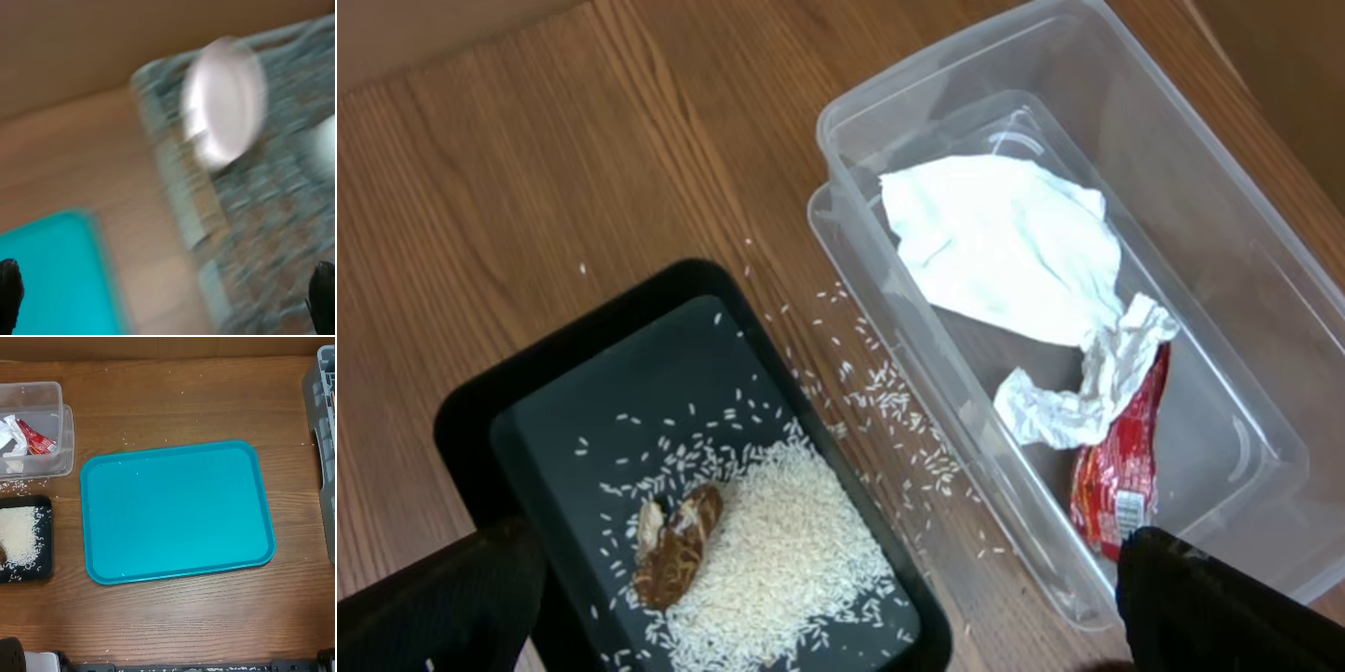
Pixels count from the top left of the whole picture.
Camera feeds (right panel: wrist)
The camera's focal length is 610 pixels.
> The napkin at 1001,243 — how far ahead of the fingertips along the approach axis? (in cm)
about 30.9 centimetres
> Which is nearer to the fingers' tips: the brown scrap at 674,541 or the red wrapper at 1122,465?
the brown scrap
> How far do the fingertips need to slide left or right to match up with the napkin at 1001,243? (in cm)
right: 10.7 centimetres
